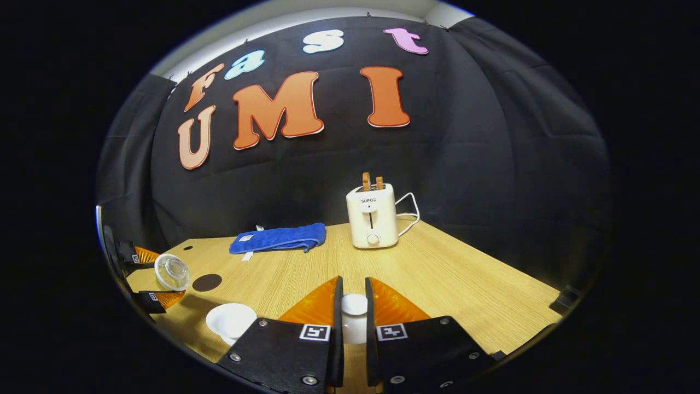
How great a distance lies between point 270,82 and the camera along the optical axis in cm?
50.2

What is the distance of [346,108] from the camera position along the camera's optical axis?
0.566 metres

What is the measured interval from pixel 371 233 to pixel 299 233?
0.264 metres

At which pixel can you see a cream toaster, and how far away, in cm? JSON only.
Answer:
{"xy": [372, 216], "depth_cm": 42.6}

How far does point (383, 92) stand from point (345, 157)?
1.107 feet

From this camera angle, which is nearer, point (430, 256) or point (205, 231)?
point (430, 256)

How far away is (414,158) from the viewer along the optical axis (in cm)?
63.8

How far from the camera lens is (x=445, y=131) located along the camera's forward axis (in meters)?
0.566

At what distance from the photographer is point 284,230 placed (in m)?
0.600

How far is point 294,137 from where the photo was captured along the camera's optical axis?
586 millimetres

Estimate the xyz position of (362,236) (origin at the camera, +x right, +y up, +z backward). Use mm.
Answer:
(30, -102, -442)

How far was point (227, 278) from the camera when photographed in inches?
12.64

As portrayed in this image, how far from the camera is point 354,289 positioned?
0.928 ft

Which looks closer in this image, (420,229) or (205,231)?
(420,229)

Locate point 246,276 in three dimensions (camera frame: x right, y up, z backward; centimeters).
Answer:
(-26.1, -21.1, -34.5)

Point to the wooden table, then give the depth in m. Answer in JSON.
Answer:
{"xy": [465, 284], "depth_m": 0.221}

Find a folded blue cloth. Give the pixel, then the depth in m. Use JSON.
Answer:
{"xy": [279, 239], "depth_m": 0.526}

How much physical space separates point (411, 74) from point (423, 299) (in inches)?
33.26

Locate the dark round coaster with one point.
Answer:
[206, 282]

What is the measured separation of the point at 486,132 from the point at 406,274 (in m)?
0.597

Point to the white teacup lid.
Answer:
[354, 320]

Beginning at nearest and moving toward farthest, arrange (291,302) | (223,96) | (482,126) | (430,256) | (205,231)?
(291,302), (430,256), (482,126), (223,96), (205,231)
